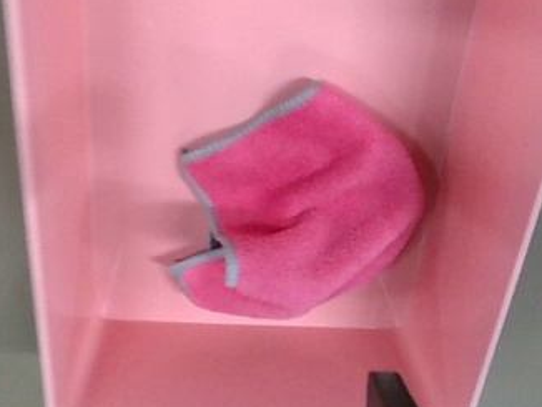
Q1. Measure the surface at (52, 245) to the bin located at (529, 150), straight line. Roughly is fine. Reply in plain English.
A1. About 0.24 m apart.

Q2. Say the depth of the bin located at (529, 150). Roughly is fine. Reply in plain English.
A2. About 0.32 m from the camera.

Q3. How far is the surface at (24, 34) located from the surface at (188, 386)? Roughly is fine. Reply in plain English.
A3. Close to 0.25 m.

Q4. Given the surface at (24, 34) and the surface at (188, 386), return the one closer to the camera. Reply in plain English.
A4. The surface at (24, 34) is nearer the lens.

Q5. how far away is the surface at (52, 245) from the camera in this shot
Roughly is fine. Reply in plain English.
A5. Estimated at 0.33 m.

